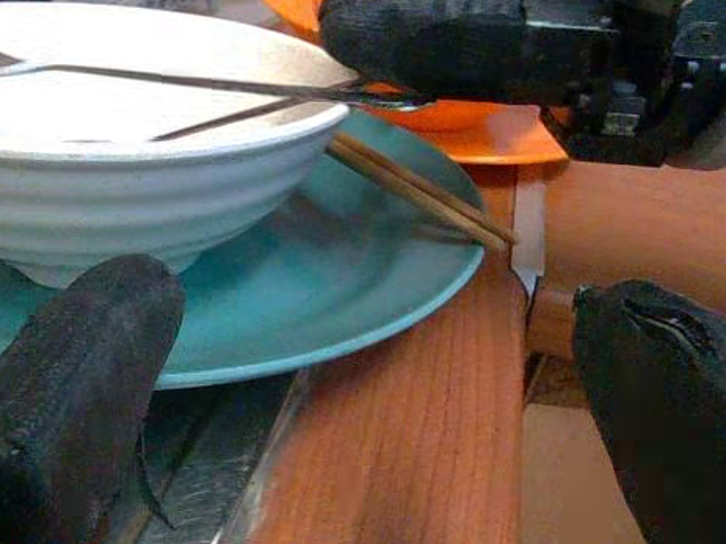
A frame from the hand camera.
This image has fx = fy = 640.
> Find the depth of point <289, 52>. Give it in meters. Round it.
0.23 m
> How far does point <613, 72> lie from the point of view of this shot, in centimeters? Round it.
16 cm
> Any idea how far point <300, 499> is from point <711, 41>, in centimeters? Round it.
14 cm
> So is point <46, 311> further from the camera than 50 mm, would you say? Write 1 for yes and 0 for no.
1
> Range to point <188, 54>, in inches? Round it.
10 in
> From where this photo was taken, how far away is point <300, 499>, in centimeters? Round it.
15 cm
